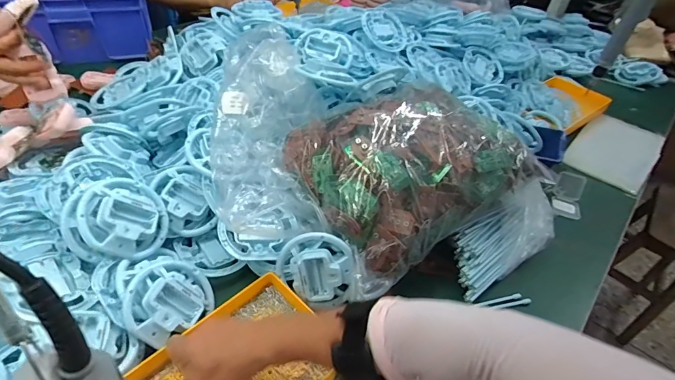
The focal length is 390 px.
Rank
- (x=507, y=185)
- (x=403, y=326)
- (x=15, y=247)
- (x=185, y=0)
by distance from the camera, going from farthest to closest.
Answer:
(x=185, y=0)
(x=507, y=185)
(x=15, y=247)
(x=403, y=326)

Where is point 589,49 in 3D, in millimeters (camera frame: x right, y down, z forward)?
(669, -374, 1027)

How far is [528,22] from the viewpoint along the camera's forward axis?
3.496ft

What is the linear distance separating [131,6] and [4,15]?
1.230ft

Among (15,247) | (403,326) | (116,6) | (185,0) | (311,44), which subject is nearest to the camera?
(403,326)

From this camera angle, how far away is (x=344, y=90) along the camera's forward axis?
0.659 m

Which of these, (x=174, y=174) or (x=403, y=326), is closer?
(x=403, y=326)

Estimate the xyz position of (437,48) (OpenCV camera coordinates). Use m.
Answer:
(0.223, -0.316, 0.864)

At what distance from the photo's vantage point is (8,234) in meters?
0.459

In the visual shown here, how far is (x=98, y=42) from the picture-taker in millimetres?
905

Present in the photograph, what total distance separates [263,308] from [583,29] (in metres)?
1.125

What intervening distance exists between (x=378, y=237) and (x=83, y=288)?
1.164ft

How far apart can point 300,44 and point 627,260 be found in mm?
1529

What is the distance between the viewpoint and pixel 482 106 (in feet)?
2.310

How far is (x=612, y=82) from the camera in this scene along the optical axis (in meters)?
1.007

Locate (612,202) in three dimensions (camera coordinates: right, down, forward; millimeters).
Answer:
(496, 22, 698)

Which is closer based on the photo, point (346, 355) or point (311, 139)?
point (346, 355)

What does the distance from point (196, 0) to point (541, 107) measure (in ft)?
3.431

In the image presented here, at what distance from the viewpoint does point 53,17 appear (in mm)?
821

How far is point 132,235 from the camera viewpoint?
46.5cm

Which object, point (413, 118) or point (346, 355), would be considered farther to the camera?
point (413, 118)

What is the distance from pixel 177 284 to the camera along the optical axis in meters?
0.457

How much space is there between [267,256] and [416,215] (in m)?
0.200
